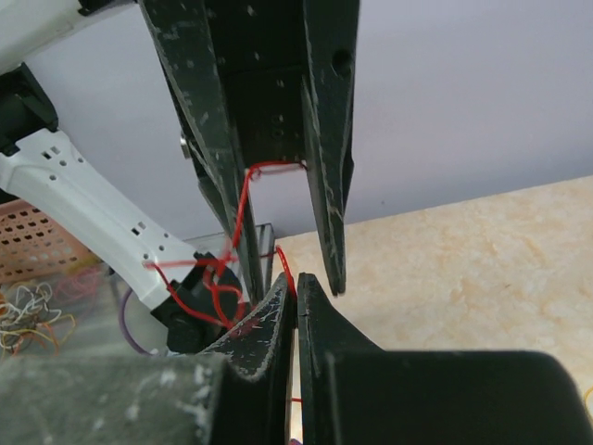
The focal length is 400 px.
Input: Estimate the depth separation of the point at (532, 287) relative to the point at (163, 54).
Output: My estimate is 34.8 cm.
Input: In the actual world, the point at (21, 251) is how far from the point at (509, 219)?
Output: Somewhere around 84.6 cm.
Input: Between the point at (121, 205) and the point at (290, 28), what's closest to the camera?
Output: The point at (290, 28) is closest.
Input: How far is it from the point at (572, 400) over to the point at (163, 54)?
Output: About 14.3 cm apart.
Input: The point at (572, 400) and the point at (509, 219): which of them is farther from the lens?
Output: The point at (509, 219) lies farther out.
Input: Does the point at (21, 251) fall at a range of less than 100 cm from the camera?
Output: yes
